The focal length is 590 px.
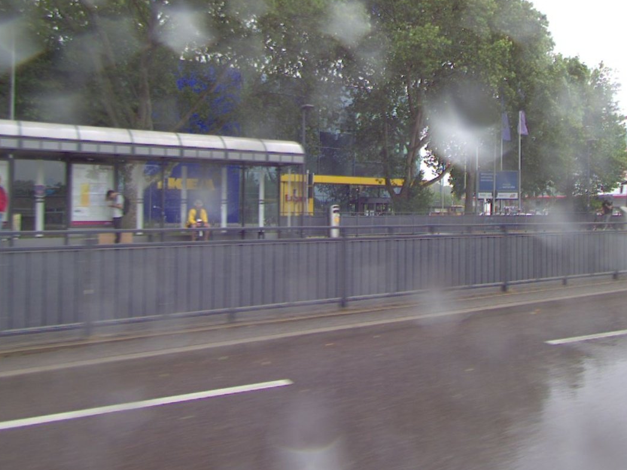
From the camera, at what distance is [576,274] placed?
9.59 m

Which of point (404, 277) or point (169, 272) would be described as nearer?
point (169, 272)

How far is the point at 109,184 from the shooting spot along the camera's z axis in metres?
17.4

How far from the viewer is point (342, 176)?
65.6m

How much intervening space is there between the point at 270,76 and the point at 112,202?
19.3m

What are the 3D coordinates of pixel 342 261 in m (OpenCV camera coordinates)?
(0.35, 0.30, 7.07)

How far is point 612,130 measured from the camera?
57808 mm

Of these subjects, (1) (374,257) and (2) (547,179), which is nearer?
(1) (374,257)

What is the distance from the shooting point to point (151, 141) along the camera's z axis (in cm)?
1666

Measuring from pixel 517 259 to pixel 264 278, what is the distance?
414 cm

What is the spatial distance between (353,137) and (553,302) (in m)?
34.2

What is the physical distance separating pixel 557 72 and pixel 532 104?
15.1ft

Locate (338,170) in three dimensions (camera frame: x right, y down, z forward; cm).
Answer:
(290, -690, 6537)

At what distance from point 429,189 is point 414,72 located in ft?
31.5

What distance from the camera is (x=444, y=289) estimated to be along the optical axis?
8.01m

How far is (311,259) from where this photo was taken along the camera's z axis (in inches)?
269

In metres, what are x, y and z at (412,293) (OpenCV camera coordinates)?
(1.28, 0.72, 7.62)

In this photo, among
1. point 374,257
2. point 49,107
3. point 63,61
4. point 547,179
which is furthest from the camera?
point 547,179

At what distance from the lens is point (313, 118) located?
33.0 metres

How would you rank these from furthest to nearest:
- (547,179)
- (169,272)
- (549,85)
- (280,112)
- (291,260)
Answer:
1. (547,179)
2. (549,85)
3. (280,112)
4. (291,260)
5. (169,272)

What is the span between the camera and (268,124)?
37.1 metres

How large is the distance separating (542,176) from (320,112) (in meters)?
32.6

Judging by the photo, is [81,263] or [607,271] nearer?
[81,263]
